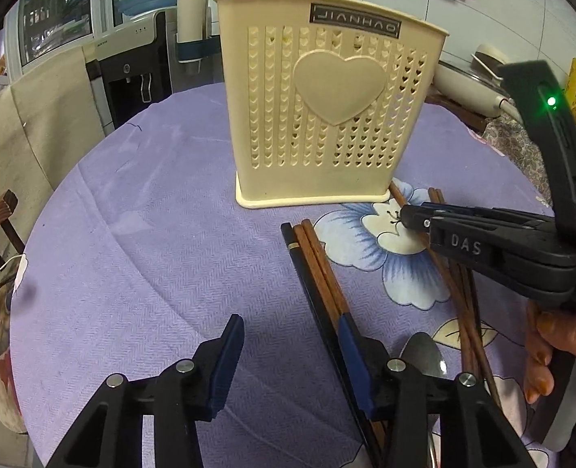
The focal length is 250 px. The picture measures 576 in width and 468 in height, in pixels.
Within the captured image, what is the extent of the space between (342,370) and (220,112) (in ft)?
1.150

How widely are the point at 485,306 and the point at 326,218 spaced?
143 mm

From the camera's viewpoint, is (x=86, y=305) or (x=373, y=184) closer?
(x=86, y=305)

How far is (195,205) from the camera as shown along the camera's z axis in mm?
193

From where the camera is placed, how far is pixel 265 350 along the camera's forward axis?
12.0 cm

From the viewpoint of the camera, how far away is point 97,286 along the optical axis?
0.451ft

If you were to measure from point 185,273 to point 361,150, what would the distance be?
14.7 cm

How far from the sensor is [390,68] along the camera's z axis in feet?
0.381

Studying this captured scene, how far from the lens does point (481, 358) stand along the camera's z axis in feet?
0.345

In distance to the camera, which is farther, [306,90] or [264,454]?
[306,90]

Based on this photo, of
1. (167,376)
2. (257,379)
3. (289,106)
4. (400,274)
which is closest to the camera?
(167,376)

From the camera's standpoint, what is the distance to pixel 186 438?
4.1cm

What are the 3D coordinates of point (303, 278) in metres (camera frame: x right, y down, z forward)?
(0.009, 0.026, 0.147)

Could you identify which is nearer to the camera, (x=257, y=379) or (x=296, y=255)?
(x=257, y=379)

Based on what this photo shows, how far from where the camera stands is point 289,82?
0.122 metres

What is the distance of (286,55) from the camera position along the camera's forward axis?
0.109 metres

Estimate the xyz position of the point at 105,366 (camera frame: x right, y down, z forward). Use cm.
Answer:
(-11.0, 7.6, 10.3)

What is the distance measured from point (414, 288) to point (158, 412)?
0.157 m

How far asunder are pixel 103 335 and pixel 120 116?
3.050 ft

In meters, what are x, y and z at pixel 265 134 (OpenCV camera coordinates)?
(-0.014, -0.063, 0.149)

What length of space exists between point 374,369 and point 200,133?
0.987 feet

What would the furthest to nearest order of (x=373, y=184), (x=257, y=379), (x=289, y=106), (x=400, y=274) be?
1. (x=373, y=184)
2. (x=400, y=274)
3. (x=289, y=106)
4. (x=257, y=379)

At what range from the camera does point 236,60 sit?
108 mm
